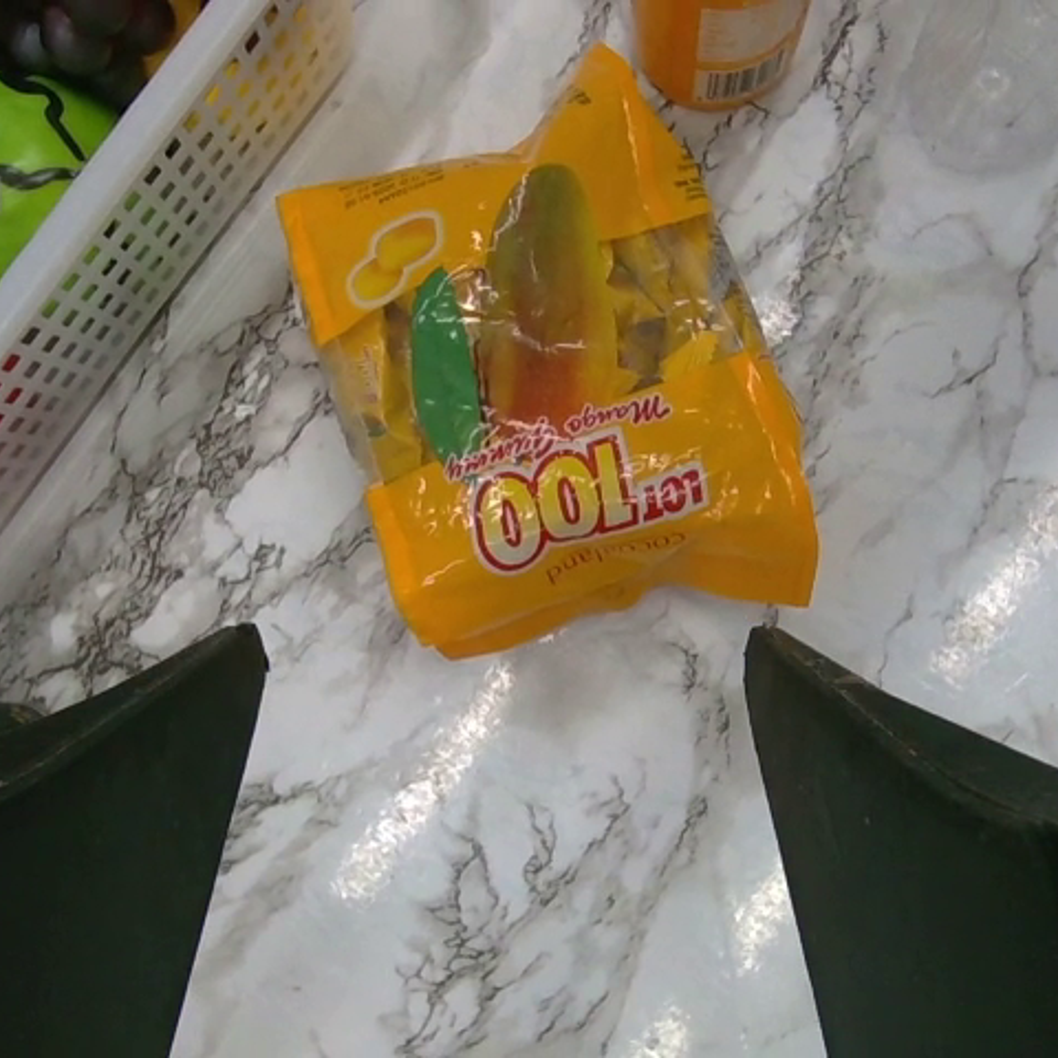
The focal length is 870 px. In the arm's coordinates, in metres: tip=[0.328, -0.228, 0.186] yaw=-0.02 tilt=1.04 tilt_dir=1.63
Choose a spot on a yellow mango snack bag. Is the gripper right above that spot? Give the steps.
Yellow mango snack bag: pixel (554, 397)
Where the gripper would land: (578, 663)
Error right in the picture ≈ 0.000 m
Error up in the picture ≈ 0.074 m
Picture right, in the arm's axes = (cos(yaw), sin(yaw)) = (cos(-0.02), sin(-0.02)) = (1.000, -0.020)
Picture up, in the arm's axes = (-sin(yaw), cos(yaw)) = (0.020, 1.000)
Move = error right × picture right + error up × picture up = 0.000 × (1.000, -0.020) + 0.074 × (0.020, 1.000) = (0.001, 0.074) m
New position = tip + move = (0.328, -0.228) + (0.001, 0.074) = (0.329, -0.154) m
Distance to move = √(0.001² + 0.074²) = 0.074 m
Lined up (within 0.02 m)? 0.074 ≥ 0.02, so no
